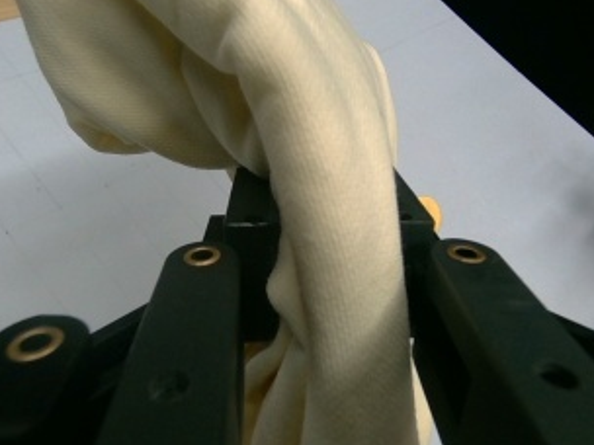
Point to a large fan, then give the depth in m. Large fan not visible
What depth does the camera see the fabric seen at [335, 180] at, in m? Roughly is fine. 0.07 m
